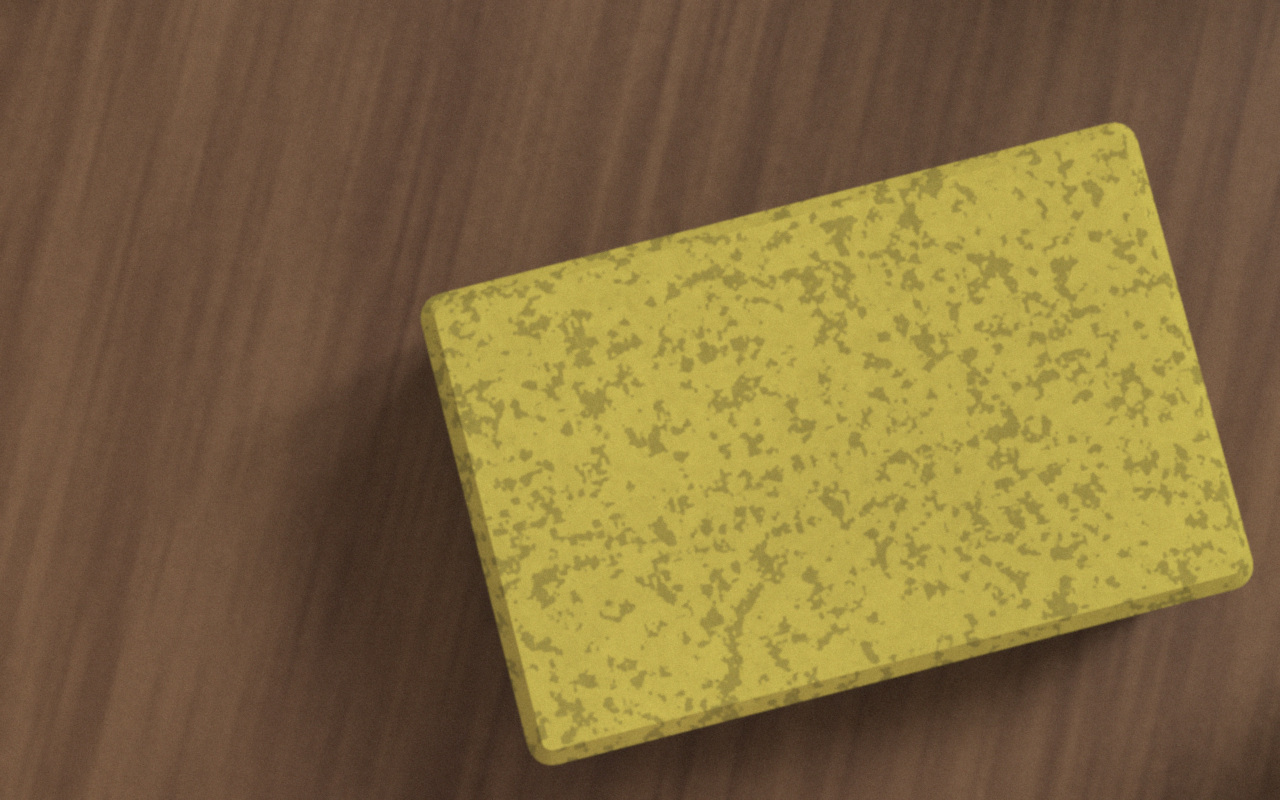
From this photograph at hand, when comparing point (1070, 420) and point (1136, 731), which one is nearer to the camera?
point (1070, 420)

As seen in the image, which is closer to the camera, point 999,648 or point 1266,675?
point 999,648

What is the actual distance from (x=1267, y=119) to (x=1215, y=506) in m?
0.07

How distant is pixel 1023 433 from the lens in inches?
12.97

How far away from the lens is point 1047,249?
13.04 inches

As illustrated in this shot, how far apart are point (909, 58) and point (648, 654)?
10.1cm

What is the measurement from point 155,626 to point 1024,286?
13.2 centimetres

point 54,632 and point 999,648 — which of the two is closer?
point 999,648

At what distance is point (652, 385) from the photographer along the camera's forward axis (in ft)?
1.08

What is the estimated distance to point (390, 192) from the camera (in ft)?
1.22

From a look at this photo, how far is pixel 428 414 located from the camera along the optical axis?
368 mm

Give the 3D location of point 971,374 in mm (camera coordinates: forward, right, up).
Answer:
(330, 43, 3)

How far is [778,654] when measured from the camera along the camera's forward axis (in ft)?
1.07

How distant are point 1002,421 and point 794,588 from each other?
0.03 metres

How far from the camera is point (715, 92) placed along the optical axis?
1.220ft

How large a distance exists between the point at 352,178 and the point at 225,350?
1.21 inches

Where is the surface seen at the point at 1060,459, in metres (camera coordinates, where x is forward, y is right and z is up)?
(0.329, 0.054, -0.008)

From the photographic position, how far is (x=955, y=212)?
33.2 centimetres

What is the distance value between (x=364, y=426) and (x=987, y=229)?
9.6 cm

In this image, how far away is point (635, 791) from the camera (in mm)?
364

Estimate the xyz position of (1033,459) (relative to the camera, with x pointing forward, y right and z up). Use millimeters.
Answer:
(329, 50, -8)
